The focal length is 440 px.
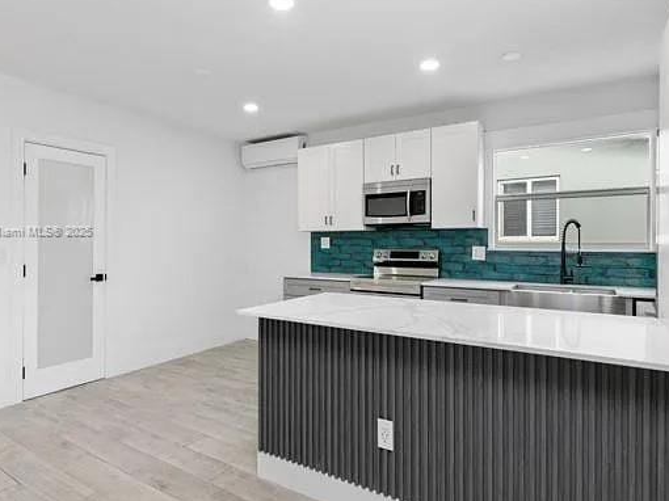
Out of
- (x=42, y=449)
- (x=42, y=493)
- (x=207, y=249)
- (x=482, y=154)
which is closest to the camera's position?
(x=42, y=493)

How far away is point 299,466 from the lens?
2269 mm

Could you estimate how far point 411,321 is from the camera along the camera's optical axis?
1.92 meters

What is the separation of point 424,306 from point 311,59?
186 cm

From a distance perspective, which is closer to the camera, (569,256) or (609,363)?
(609,363)

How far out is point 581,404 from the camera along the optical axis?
1572 millimetres

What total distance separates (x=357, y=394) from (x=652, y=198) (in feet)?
9.66

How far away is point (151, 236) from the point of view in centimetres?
445

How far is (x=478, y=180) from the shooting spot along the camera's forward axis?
151 inches

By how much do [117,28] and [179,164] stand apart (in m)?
2.28

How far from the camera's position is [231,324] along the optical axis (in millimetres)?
5462

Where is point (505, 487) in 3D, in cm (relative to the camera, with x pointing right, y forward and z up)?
(65, 173, -90)

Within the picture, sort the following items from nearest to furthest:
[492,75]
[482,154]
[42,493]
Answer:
[42,493], [492,75], [482,154]

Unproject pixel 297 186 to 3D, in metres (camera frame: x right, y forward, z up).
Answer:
(-0.45, 5.19, 0.76)

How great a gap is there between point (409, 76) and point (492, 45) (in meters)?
0.70

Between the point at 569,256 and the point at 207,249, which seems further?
the point at 207,249

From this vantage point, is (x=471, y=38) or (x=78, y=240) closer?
(x=471, y=38)

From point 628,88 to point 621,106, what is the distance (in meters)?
0.15

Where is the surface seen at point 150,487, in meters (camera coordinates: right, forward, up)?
(-0.95, 2.31, -1.22)

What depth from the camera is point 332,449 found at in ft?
7.09

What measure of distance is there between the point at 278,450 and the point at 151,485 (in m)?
0.68

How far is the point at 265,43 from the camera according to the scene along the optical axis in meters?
2.74

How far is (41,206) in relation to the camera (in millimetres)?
3511
